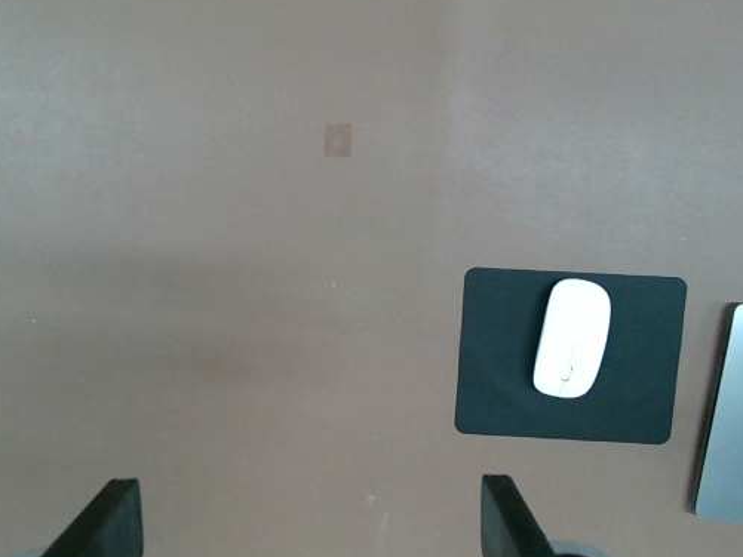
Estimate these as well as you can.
Determine the physical width of the mouse. Measure in cm.
Answer: 5.9 cm
Could you tell me how long the mouse is in the real world? Measure in cm.
Answer: 11.2 cm
What's the z-distance of the mouse from the camera? Measure in cm.
Answer: 52.7 cm
